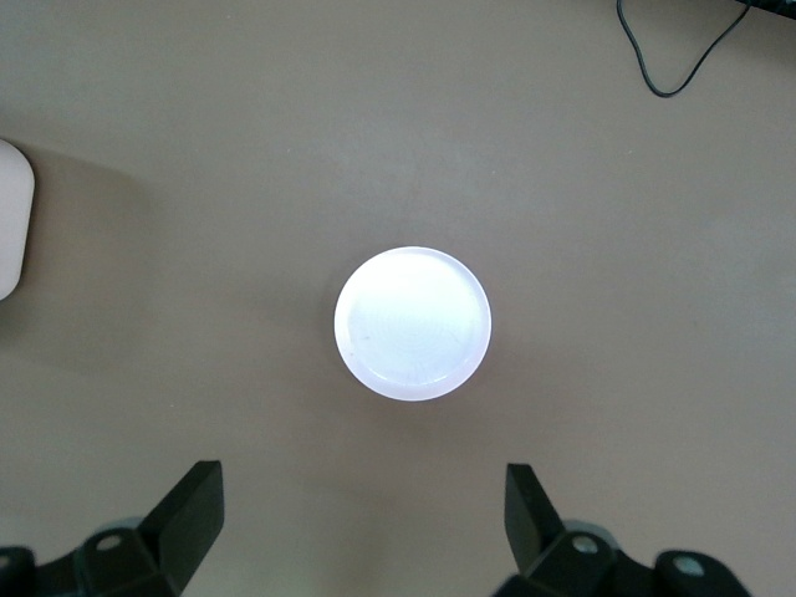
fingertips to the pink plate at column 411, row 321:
43 cm.
